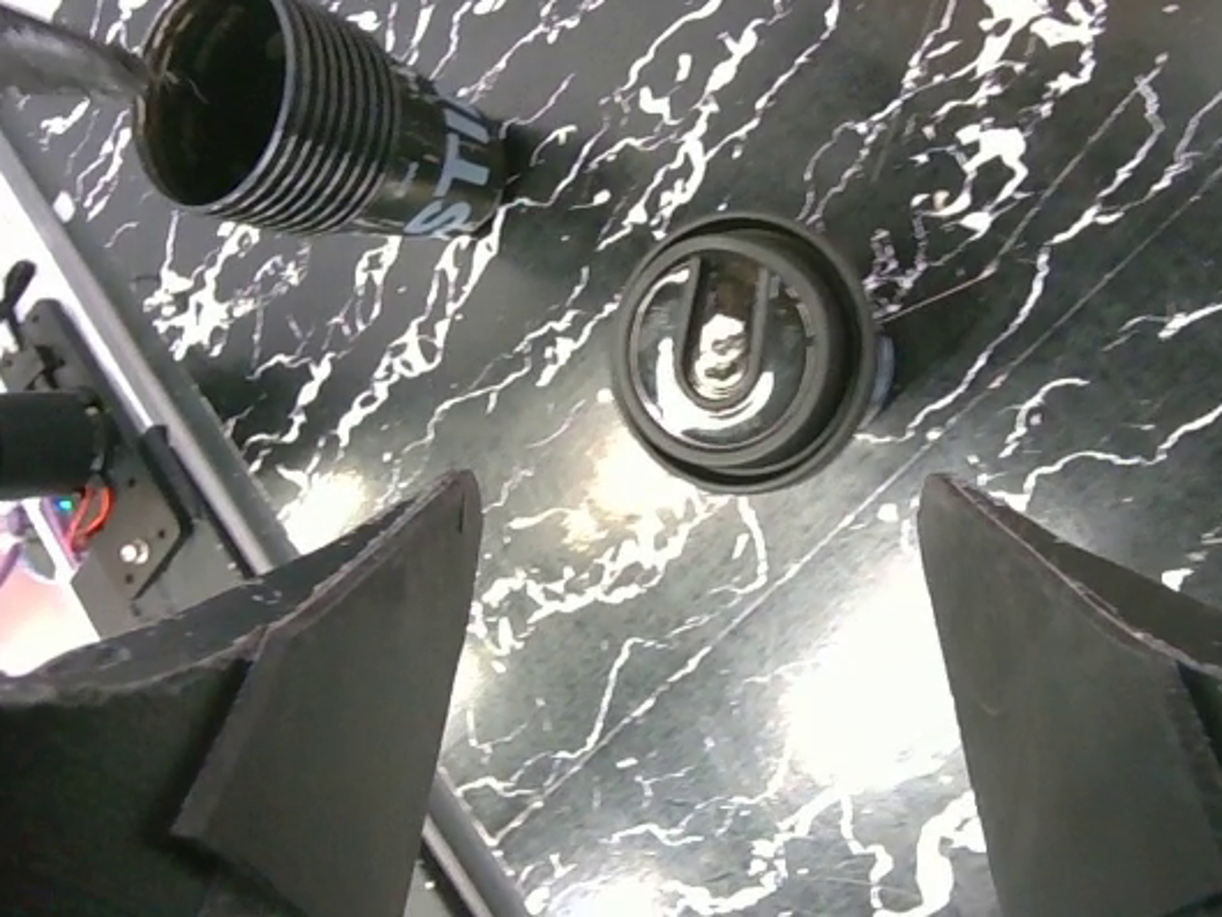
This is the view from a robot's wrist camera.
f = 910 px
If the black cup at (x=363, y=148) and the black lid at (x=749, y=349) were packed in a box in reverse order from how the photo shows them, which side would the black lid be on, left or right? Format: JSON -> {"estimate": "left"}
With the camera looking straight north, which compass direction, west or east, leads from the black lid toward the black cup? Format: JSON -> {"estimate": "west"}
